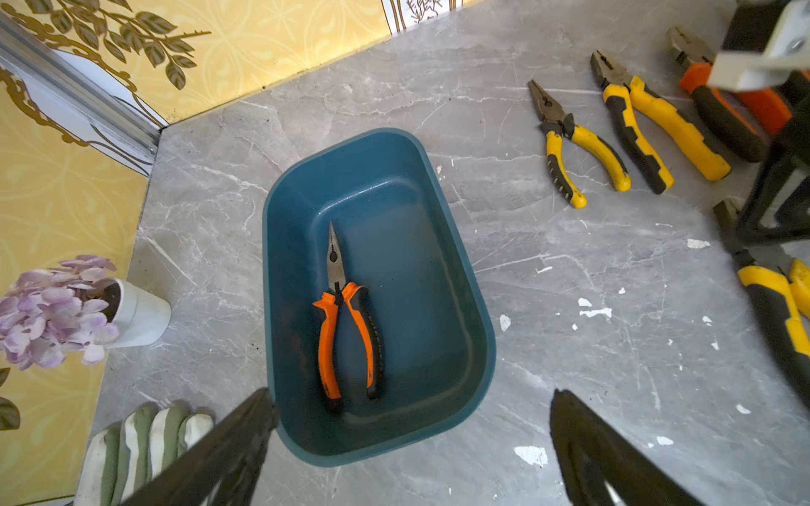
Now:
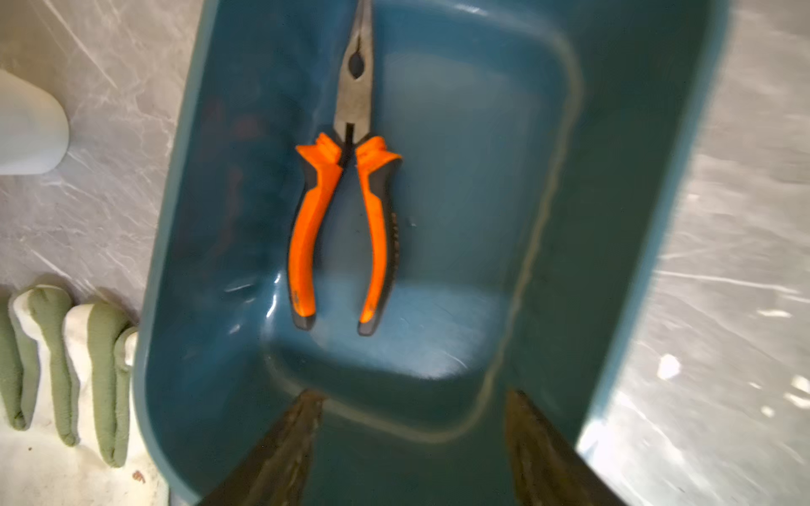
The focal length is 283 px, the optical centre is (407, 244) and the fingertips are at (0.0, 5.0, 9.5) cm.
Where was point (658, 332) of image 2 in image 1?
[490, 304]
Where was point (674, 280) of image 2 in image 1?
[485, 272]
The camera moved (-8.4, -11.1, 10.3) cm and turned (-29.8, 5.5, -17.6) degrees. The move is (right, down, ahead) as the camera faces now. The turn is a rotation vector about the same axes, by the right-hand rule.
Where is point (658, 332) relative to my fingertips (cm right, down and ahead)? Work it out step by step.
Match in image 1: (490, 304)
Lens distortion: small
Without the rotation = (490, 304) rotated by (29.8, -5.5, 17.6) degrees = (463, 174)
Disparity in x = 463 - 658 = -195 px
Pixels from centre = 463 - 407 = 56 px
Depth = (focal length · move right - pixels from centre · move ahead) / disparity = (283 · (-8.4) - 56 · 10.3) / (-195) = (-2377.2 - 576.8) / (-195) = -2954 / (-195) = 15.1 cm
Right of the camera ≈ 13.4 cm
Down from the camera ≈ 4.5 cm
Offset = (right, down, depth) - fingertips = (13.4, 4.5, 15.1) - (0.0, 5.0, 9.5) = (13.4, -0.5, 5.6) cm
Between the fingers? no
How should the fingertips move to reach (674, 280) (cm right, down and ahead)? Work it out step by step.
Match in image 1: (485, 272)
Lens distortion: small
Without the rotation = (485, 272) rotated by (29.8, -5.5, 17.6) degrees = (471, 141)
Disparity in x = 471 - 674 = -203 px
Pixels from centre = 471 - 407 = 64 px
Depth = (focal length · move right - pixels from centre · move ahead) / disparity = (283 · (-8.4) - 64 · 10.3) / (-203) = (-2377.2 - 659.2) / (-203) = -3036.4 / (-203) = 15.0 cm
Right of the camera = (x - centre x) · depth / focal length = (674 - 407) · 15.0 / 283 = 14.2 cm
Down from the camera = (y - centre y) · depth / focal length = (280 - 244) · 15.0 / 283 = 1.9 cm
Offset = (right, down, depth) - fingertips = (14.2, 1.9, 15.0) - (0.0, 5.0, 9.5) = (14.2, -3.1, 5.5) cm
Between the fingers? no
